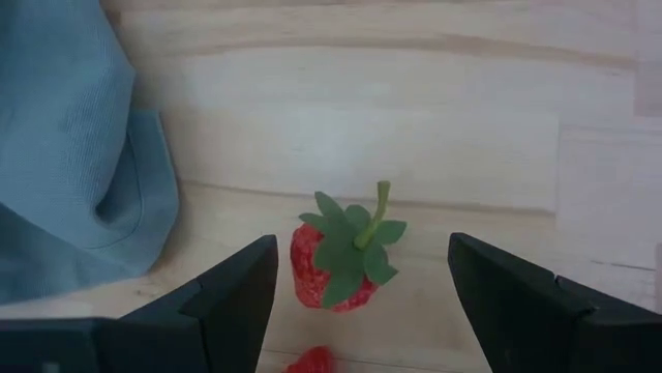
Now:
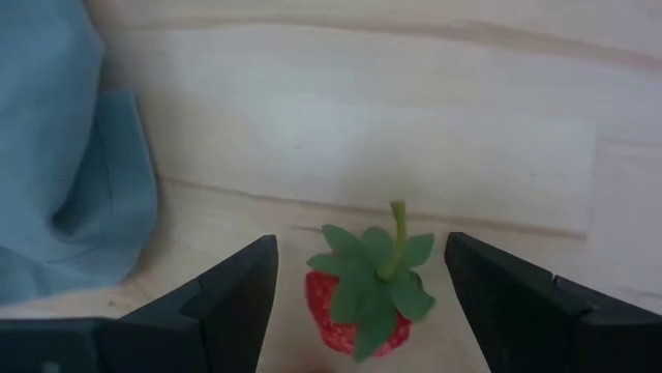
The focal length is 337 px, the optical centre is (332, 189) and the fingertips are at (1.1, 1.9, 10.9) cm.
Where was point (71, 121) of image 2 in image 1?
[110, 132]
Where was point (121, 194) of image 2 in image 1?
[149, 193]
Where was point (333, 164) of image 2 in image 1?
[329, 161]
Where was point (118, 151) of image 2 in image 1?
[146, 158]
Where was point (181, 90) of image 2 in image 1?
[199, 105]
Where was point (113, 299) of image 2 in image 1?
[139, 289]
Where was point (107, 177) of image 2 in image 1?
[136, 180]
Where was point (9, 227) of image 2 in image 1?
[61, 217]
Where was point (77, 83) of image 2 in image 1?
[114, 101]
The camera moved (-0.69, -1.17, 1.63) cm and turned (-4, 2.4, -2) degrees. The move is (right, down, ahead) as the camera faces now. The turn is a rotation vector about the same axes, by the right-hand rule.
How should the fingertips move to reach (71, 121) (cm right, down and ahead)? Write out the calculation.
Same point in image 1: (110, 132)
Lens distortion: small
Corrected for the turn = (110, 132) rotated by (4, -2.4, 2) degrees = (88, 97)
Parallax in y = 97 - 121 = -24 px
Pixels from centre = 97 - 189 = -92 px
Depth = (focal length * move down - pixels from centre * move ahead) / parallax = (337 * (-1.17) - (-92) * 1.63) / (-24) = (-394.29 - (-149.96)) / (-24) = -244.33 / (-24) = 10.2 cm
Right of the camera = (x - centre x) * depth / focal length = (71 - 332) * 10.2 / 337 = -7.9 cm
Down from the camera = (y - centre y) * depth / focal length = (121 - 189) * 10.2 / 337 = -2.1 cm
Offset = (right, down, depth) - fingertips = (-7.9, -2.1, 10.2) - (1.1, 1.9, 10.9) = (-9.0, -4.0, -0.7) cm
Between the fingers? no
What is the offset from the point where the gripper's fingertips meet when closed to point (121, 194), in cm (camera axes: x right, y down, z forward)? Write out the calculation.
Same point in image 1: (149, 193)
Lens distortion: small
Corrected for the turn = (149, 193) rotated by (4, -2.4, 2) degrees = (130, 162)
Parallax in y = 162 - 194 = -32 px
Pixels from centre = 162 - 189 = -27 px
Depth = (focal length * move down - pixels from centre * move ahead) / parallax = (337 * (-1.17) - (-27) * 1.63) / (-32) = (-394.29 - (-44.01)) / (-32) = -350.28 / (-32) = 10.9 cm
Right of the camera = (x - centre x) * depth / focal length = (121 - 332) * 10.9 / 337 = -6.8 cm
Down from the camera = (y - centre y) * depth / focal length = (194 - 189) * 10.9 / 337 = 0.2 cm
Offset = (right, down, depth) - fingertips = (-6.8, 0.2, 10.9) - (1.1, 1.9, 10.9) = (-7.9, -1.7, 0.0) cm
Between the fingers? no
